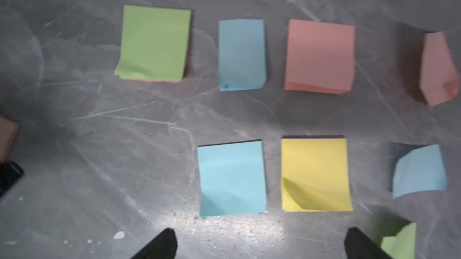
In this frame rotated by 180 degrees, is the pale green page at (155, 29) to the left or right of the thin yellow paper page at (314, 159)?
Right
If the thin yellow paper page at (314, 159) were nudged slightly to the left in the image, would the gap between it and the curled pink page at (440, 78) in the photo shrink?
No
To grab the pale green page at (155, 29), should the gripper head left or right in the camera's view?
Left
